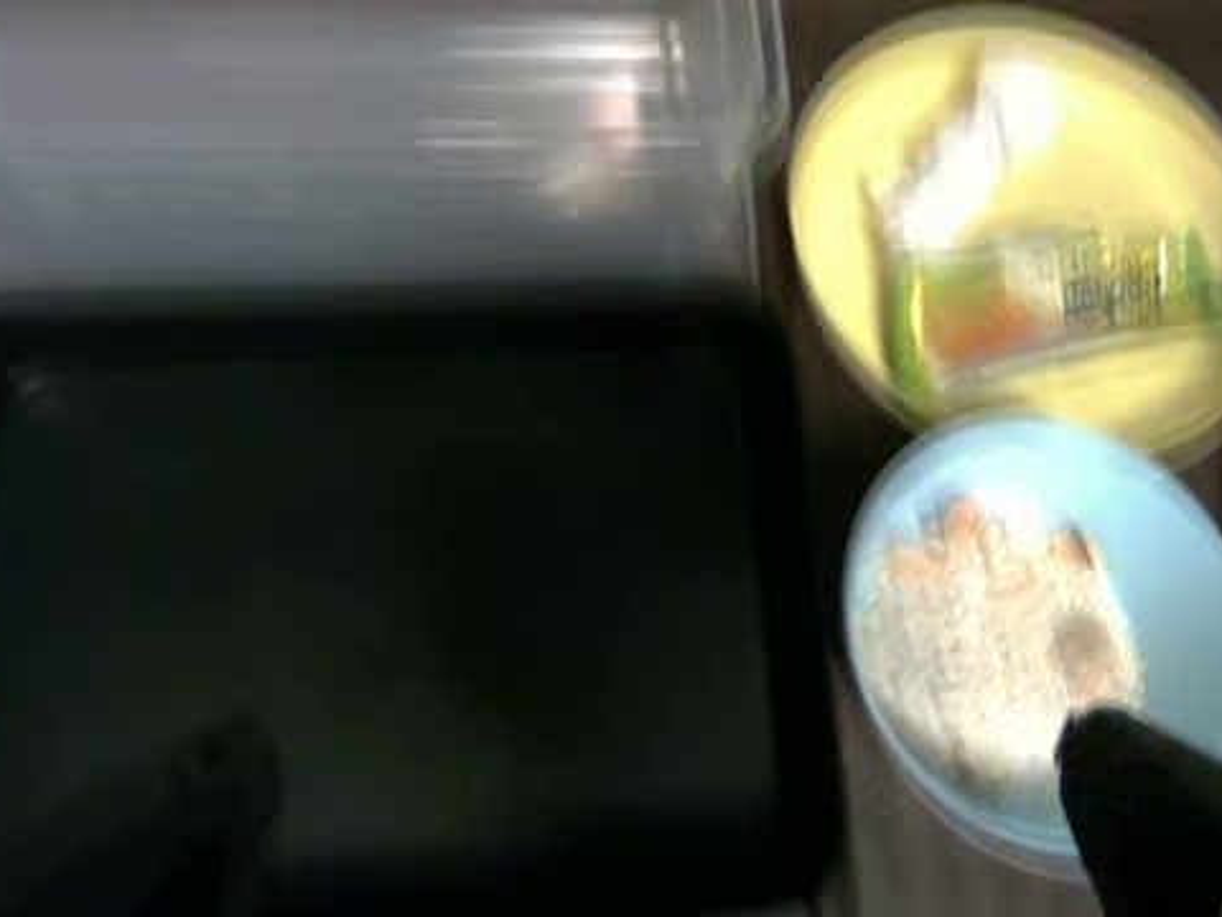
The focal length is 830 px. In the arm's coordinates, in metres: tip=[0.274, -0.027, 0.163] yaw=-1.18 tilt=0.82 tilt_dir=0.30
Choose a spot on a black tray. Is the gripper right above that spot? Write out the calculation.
Black tray: pixel (355, 587)
Where the gripper would land: (608, 763)
Error right in the picture ≈ -0.083 m
Error up in the picture ≈ 0.053 m
Picture right, in the arm's axes = (cos(yaw), sin(yaw)) = (cos(-1.18), sin(-1.18)) = (0.381, -0.925)
Picture up, in the arm's axes = (-sin(yaw), cos(yaw)) = (0.925, 0.381)
Move = error right * picture right + error up * picture up = -0.083 * (0.381, -0.925) + 0.053 * (0.925, 0.381) = (0.017, 0.097) m
Target = tip + move = (0.274, -0.027) + (0.017, 0.097) = (0.291, 0.070) m
Distance to move = sqrt(0.017^2 + 0.097^2) = 0.098 m
Lined up (within 0.02 m)? 0.098 >= 0.02, so no
